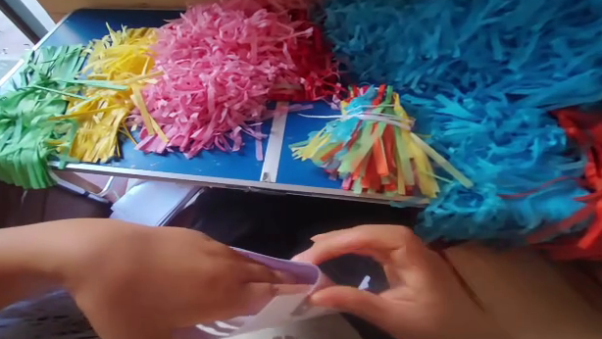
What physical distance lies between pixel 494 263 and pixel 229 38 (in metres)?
0.72

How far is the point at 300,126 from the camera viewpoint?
1.687 ft

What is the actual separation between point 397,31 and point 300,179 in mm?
394

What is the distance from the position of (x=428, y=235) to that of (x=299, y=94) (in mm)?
360

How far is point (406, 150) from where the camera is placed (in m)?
0.45

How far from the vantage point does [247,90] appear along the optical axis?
49.2cm

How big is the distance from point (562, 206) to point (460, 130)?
0.546 feet

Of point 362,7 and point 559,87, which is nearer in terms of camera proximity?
point 559,87

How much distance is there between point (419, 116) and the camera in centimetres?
52.3

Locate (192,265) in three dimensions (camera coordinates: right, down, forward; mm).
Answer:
(-62, 71, 172)

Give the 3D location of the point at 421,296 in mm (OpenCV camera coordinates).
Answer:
(67, 97, 208)

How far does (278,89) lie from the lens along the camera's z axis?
1.754 feet

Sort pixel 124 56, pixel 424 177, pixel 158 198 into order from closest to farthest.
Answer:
1. pixel 424 177
2. pixel 124 56
3. pixel 158 198

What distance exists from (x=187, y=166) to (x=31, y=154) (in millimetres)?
264

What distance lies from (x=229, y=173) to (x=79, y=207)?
61.1 centimetres

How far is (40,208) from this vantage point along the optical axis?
62.2 cm

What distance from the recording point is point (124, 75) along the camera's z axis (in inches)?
19.73

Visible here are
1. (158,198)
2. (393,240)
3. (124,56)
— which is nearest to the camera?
(393,240)

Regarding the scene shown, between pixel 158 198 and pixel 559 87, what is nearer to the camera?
pixel 559 87

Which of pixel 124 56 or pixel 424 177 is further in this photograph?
pixel 124 56

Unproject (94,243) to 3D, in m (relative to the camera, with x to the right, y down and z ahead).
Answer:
(-0.113, 0.055, 0.156)

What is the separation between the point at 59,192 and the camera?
2.313 ft

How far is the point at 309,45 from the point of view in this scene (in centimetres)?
54.8
